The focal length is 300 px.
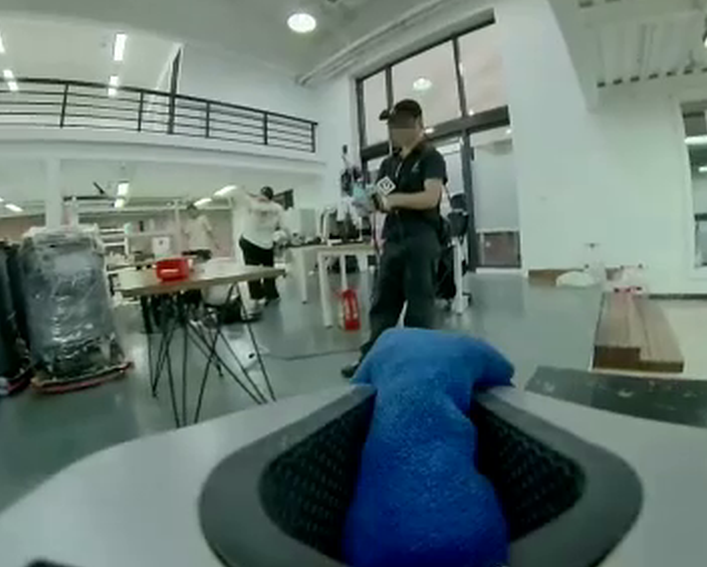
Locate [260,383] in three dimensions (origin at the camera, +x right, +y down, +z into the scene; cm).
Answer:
(-58.2, 61.6, 187.6)

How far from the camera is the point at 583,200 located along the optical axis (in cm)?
306.9

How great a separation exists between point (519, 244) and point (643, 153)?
2.17 metres

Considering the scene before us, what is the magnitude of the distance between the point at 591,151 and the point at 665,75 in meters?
1.42

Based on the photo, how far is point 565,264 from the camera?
341.2 cm

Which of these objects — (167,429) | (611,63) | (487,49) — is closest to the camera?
(167,429)

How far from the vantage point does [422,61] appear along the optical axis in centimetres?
441.0

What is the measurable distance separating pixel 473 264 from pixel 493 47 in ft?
11.79

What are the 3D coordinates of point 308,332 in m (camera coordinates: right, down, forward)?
(-0.406, 0.440, 2.753)

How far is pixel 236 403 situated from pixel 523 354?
1.77 meters

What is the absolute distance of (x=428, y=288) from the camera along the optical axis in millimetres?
1597

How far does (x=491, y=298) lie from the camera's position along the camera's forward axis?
124.36 inches

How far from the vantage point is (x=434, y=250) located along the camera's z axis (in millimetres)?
1549

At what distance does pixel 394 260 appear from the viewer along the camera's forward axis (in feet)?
5.36

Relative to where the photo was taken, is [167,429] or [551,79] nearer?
[167,429]

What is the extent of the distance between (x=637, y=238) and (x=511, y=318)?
86.80 inches

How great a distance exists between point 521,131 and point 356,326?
3.40 meters

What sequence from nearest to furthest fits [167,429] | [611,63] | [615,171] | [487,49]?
[167,429]
[611,63]
[615,171]
[487,49]

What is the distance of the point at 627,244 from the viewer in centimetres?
278.9

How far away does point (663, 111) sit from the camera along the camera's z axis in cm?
206.6

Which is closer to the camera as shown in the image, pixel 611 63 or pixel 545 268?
pixel 611 63

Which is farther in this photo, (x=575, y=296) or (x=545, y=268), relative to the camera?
(x=545, y=268)

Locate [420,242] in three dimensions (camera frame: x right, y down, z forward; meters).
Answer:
(0.345, -0.212, 1.530)
